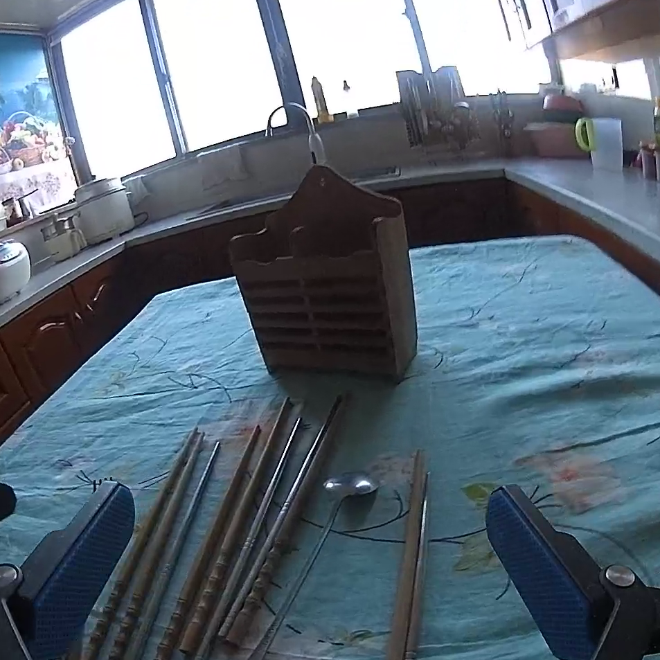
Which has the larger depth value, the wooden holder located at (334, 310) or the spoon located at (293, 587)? wooden holder
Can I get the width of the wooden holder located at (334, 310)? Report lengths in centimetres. 15.6
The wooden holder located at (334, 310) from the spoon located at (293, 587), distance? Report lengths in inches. 8.8
